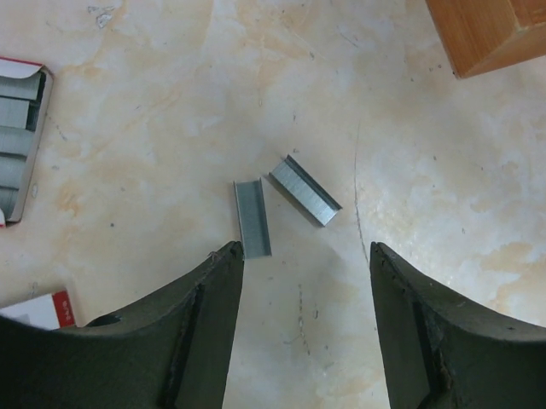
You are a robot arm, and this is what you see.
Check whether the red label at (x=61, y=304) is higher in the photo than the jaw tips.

no

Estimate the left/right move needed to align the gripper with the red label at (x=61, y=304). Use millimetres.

left: 102 mm

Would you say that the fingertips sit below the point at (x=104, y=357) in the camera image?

no

